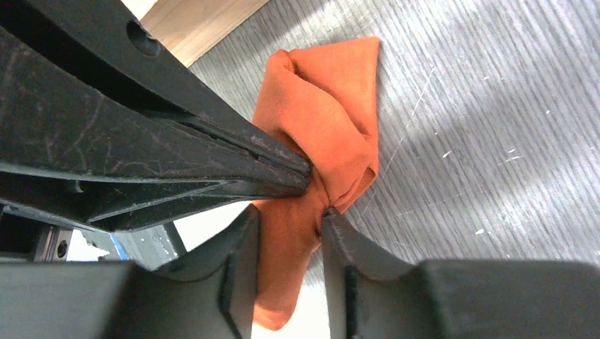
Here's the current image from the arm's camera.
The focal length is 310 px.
Of the surface at (266, 90) and the surface at (192, 176), which lies nearer to the camera? Return JSON.

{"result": "surface at (192, 176)"}

Depth of the surface at (453, 228) from the viewer, in cm? Return JSON.

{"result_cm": 12.9}

Work out how far the surface at (273, 290) is from the surface at (412, 228). In cm, please. Return JSON.

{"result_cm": 6.7}

How far apart, point to point, are the surface at (274, 296) and the surface at (453, 228), in cm? Return JSON.

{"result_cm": 8.1}

Determine whether the surface at (547, 191) is positioned farther from the camera than the surface at (412, 228). Return JSON.

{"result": false}

What distance separates the surface at (273, 290) from the camera, in cm? Return JSON.

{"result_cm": 12.8}

What depth would a depth sensor at the camera report for the surface at (274, 296), in cm? Return JSON.

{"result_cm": 12.8}

How far is the surface at (192, 176) away from the surface at (266, 90), in cm? Return JSON.

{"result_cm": 6.2}

